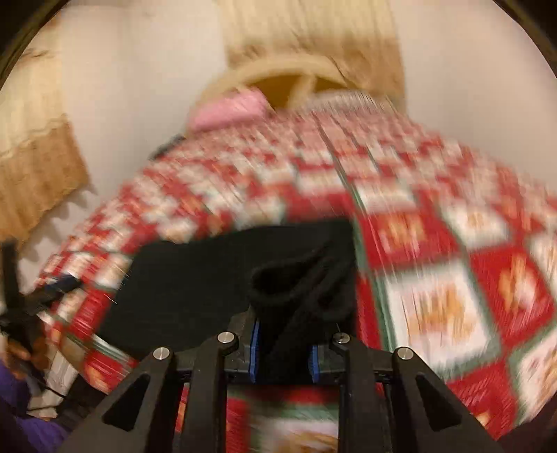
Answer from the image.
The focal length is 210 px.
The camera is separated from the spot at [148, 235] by 14 in.
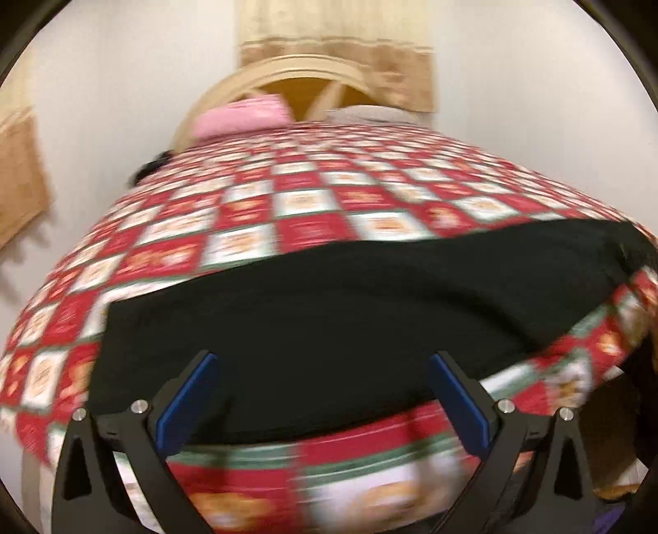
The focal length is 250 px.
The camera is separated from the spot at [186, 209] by 16 in.
